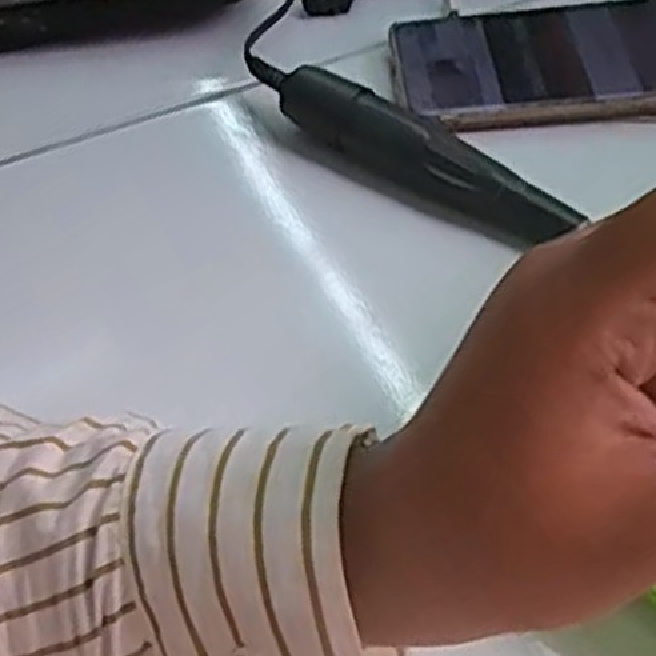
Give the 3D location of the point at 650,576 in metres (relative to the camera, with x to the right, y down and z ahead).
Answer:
(0.059, 0.047, 0.192)

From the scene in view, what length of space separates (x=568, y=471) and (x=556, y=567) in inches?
0.88

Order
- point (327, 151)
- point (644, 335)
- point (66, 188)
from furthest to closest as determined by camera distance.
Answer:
point (66, 188), point (327, 151), point (644, 335)

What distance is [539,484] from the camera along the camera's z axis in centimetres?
18.3

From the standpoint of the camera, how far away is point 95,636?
0.234 m

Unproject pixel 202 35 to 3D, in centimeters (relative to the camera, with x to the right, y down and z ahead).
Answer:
(-6.6, -15.1, 51.0)

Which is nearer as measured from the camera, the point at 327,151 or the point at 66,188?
the point at 327,151

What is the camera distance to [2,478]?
9.93 inches

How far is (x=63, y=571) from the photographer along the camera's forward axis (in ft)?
0.769

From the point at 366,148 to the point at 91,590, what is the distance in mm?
255

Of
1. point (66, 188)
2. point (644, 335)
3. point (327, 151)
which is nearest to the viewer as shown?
point (644, 335)

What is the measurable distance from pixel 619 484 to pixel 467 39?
1.122 feet

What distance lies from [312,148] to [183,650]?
0.891 ft

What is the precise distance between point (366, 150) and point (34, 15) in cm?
19.3

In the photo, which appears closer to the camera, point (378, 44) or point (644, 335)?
point (644, 335)

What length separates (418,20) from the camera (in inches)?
19.57

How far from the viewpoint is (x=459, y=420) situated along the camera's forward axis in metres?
0.198

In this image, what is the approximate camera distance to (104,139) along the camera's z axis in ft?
1.551

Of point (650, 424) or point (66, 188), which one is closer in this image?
point (650, 424)

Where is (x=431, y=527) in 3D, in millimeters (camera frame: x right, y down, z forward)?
(20, 40, 201)

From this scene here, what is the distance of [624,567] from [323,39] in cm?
37.7

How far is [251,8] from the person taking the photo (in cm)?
51.0

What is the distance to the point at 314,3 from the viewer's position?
517 millimetres
